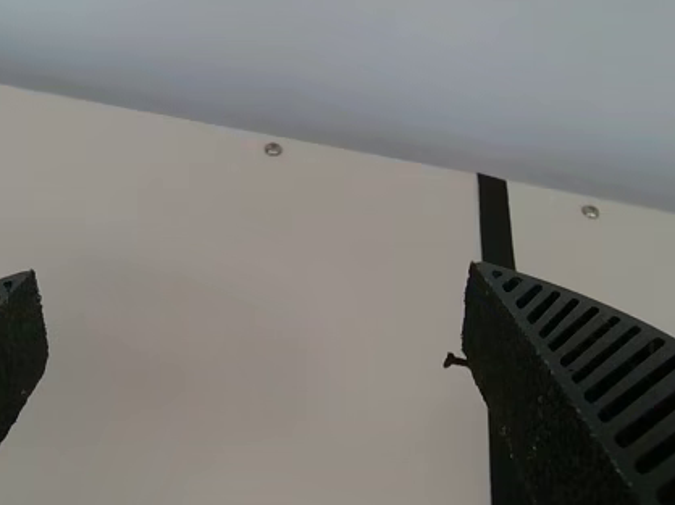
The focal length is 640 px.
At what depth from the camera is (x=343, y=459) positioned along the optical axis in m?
0.339

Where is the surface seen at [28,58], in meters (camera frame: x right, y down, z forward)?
(-0.266, -0.167, 0.537)

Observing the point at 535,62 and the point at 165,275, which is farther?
the point at 535,62

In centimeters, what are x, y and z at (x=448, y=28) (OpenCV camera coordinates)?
(8.2, -16.7, 49.0)

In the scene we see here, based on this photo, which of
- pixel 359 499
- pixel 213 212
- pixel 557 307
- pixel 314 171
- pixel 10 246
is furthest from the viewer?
pixel 314 171

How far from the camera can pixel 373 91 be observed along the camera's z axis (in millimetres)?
530

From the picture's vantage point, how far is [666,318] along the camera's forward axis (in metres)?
0.452

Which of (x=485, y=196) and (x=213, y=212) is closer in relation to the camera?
(x=213, y=212)

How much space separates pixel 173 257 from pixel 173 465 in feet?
0.478

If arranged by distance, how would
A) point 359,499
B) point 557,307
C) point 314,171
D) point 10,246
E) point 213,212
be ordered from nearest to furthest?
1. point 557,307
2. point 359,499
3. point 10,246
4. point 213,212
5. point 314,171

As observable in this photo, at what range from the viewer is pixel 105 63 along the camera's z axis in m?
0.534

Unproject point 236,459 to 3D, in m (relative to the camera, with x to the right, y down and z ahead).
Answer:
(-0.054, 0.110, 0.329)

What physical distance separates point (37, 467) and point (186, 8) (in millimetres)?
357

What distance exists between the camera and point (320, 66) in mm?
521

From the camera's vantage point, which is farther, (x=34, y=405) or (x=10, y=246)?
(x=10, y=246)

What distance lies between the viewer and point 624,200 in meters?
0.578

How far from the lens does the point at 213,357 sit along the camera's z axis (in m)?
0.368

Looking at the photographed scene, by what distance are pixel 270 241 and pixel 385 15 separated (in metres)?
0.194

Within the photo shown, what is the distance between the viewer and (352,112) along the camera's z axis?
0.544m

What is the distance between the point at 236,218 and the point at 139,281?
0.086 m

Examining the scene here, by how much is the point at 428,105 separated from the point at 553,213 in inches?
5.21

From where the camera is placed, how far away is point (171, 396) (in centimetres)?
34.6

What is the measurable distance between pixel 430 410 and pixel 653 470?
1.001ft
